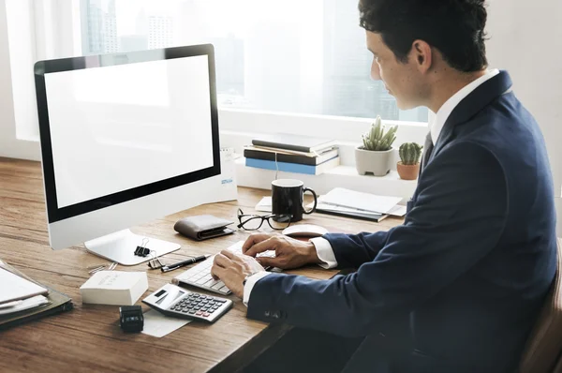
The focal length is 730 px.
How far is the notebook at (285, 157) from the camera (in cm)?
249.6
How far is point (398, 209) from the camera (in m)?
2.273
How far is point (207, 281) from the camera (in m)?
1.686
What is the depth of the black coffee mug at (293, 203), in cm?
216.6
